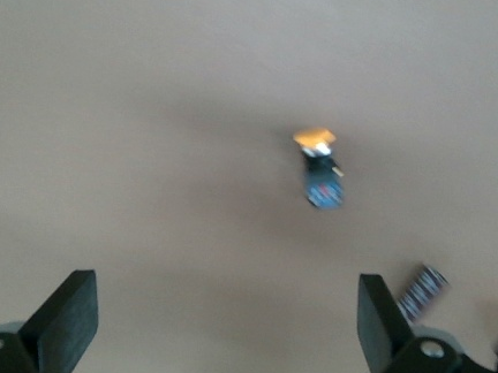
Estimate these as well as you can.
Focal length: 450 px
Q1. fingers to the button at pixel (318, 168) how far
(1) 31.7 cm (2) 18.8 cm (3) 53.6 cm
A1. 1

